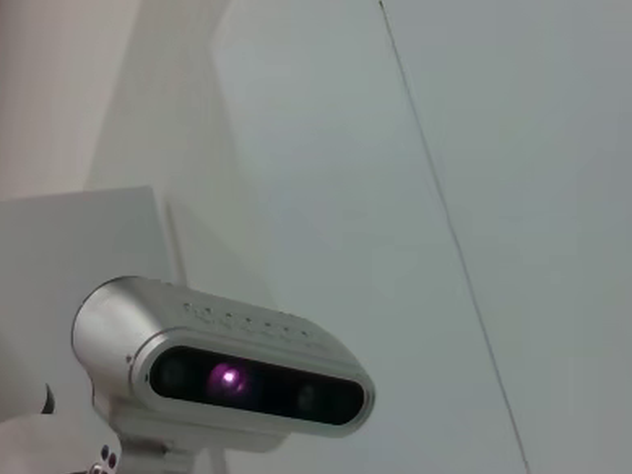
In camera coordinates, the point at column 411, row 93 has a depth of 2.5 feet.
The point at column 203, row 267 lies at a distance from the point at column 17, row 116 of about 4.2 feet.
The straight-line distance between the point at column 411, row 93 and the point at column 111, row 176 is 3.3 feet.
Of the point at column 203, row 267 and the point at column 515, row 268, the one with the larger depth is the point at column 203, row 267.
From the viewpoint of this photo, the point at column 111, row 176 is 5.5 feet away.
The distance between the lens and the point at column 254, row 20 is 3.4 feet.
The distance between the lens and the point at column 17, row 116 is 7.8 feet.
